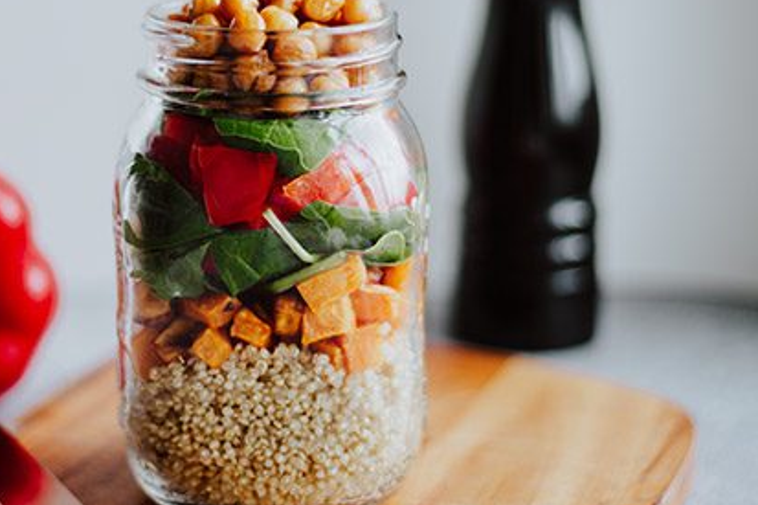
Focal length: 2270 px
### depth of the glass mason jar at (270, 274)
0.57 m.

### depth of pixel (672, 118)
0.81 m.

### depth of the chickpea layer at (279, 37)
0.57 m.

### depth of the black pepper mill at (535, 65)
0.73 m.

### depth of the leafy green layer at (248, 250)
0.57 m.

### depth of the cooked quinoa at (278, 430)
0.58 m.

